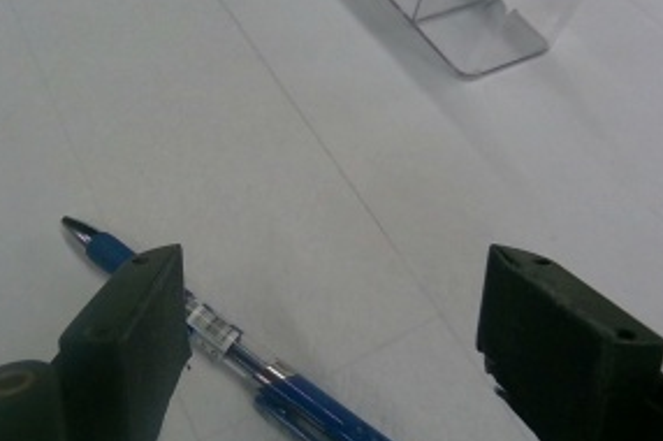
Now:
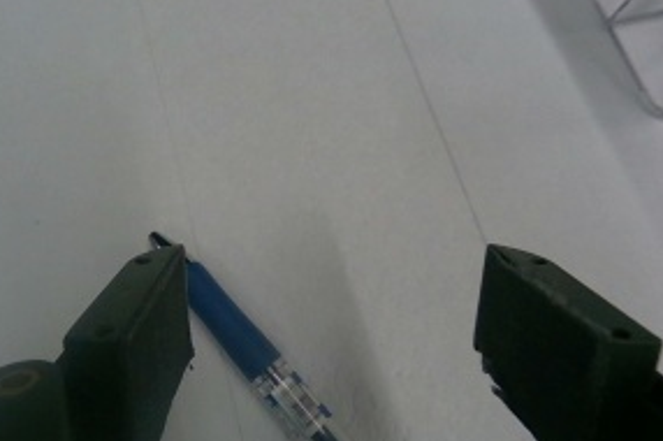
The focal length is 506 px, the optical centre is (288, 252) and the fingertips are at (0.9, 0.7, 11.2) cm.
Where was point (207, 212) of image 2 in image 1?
[112, 197]
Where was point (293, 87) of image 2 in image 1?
[173, 97]
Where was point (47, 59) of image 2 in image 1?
out of view
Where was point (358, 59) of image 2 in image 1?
[223, 70]
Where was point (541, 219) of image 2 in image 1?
[393, 162]
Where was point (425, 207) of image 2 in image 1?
[298, 168]
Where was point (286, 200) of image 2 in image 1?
[180, 180]
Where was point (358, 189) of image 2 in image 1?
[239, 163]
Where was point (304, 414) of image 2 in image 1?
[218, 332]
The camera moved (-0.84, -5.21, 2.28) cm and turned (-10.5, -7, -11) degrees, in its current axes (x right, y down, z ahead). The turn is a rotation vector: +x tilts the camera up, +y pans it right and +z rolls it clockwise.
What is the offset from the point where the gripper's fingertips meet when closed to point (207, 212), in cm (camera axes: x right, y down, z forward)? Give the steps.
Match in image 1: (112, 197)
Lens distortion: small
With the camera's turn undone = (112, 197) rotated by (10.5, 7, 11) degrees = (195, 77)
Parallax in y = 77 − 212 = -135 px
Pixels from centre = 77 − 252 = -175 px
Depth = (focal length × move down − pixels from centre × move ahead) ÷ parallax = (506 × (-5.21) − (-175) × 2.28) ÷ (-135) = (-2636.26 − (-399)) ÷ (-135) = -2237.26 ÷ (-135) = 16.6 cm
Right of the camera = (x − centre x) × depth ÷ focal length = (207 − 288) × 16.6 ÷ 506 = -2.7 cm
Down from the camera = (y − centre y) × depth ÷ focal length = (212 − 252) × 16.6 ÷ 506 = -1.3 cm
From the fingertips = (right, down, depth) − fingertips = (-2.7, -1.3, 16.6) − (0.9, 0.7, 11.2) = (-3.6, -2.0, 5.4) cm
Is that point where the fingertips would close? no
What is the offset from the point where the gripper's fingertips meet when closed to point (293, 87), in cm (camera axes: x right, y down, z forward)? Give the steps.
Match in image 1: (173, 97)
Lens distortion: small
With the camera's turn undone = (173, 97) rotated by (10.5, 7, 11) degrees = (272, -23)
Parallax in y = -23 − 87 = -110 px
Pixels from centre = -23 − 252 = -275 px
Depth = (focal length × move down − pixels from centre × move ahead) ÷ parallax = (506 × (-5.21) − (-275) × 2.28) ÷ (-110) = (-2636.26 − (-627)) ÷ (-110) = -2009.26 ÷ (-110) = 18.3 cm
Right of the camera = (x − centre x) × depth ÷ focal length = (293 − 288) × 18.3 ÷ 506 = 0.2 cm
Down from the camera = (y − centre y) × depth ÷ focal length = (87 − 252) × 18.3 ÷ 506 = -6.0 cm
From the fingertips = (right, down, depth) − fingertips = (0.2, -6.0, 18.3) − (0.9, 0.7, 11.2) = (-0.7, -6.7, 7.1) cm
Is that point where the fingertips would close? no
